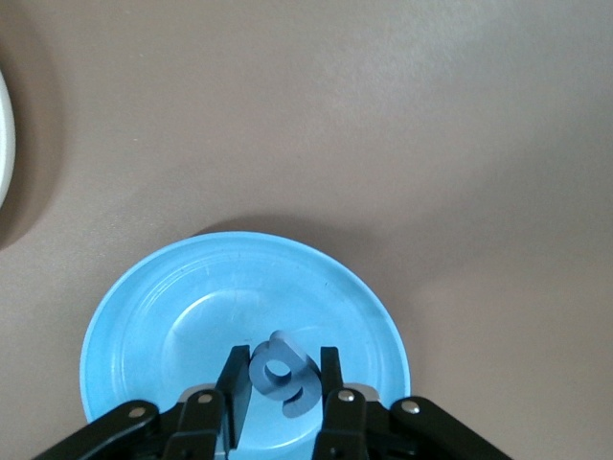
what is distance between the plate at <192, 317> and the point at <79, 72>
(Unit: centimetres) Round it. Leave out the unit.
16
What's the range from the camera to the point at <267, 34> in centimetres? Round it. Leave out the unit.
21
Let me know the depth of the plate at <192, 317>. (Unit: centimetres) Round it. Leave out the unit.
23
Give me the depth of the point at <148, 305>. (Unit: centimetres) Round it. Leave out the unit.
22
